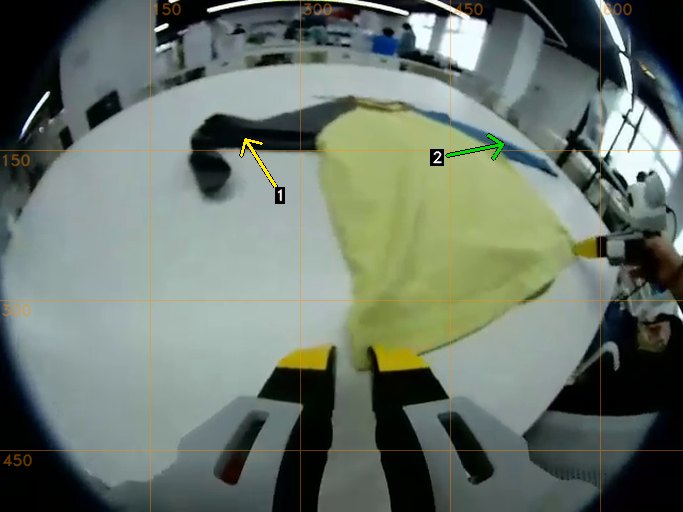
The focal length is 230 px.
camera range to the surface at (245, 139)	23.4 cm
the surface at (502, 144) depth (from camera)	38.2 cm
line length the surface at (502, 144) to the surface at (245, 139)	50.0 cm
